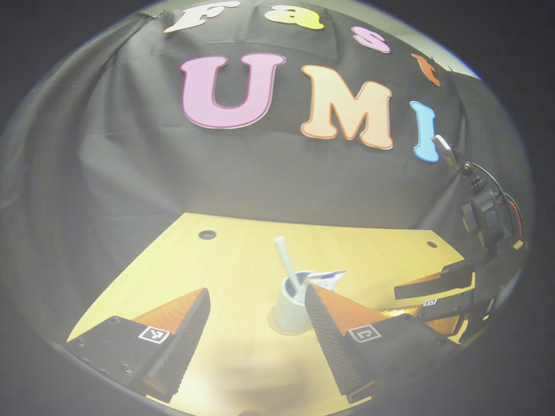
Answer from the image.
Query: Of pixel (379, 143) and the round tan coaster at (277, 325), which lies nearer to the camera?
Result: the round tan coaster at (277, 325)
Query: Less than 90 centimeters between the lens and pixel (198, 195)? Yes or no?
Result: yes
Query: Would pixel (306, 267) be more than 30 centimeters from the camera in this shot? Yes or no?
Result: yes
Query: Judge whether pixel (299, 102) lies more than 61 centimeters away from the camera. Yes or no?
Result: no
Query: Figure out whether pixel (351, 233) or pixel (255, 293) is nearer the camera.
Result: pixel (255, 293)
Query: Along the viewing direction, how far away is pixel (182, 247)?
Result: 42.7 centimeters
